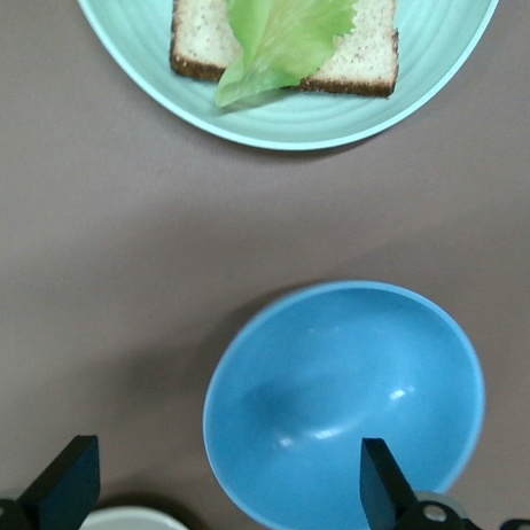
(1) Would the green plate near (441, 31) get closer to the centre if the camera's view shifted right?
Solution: yes
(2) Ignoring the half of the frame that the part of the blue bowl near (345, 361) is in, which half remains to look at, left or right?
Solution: left
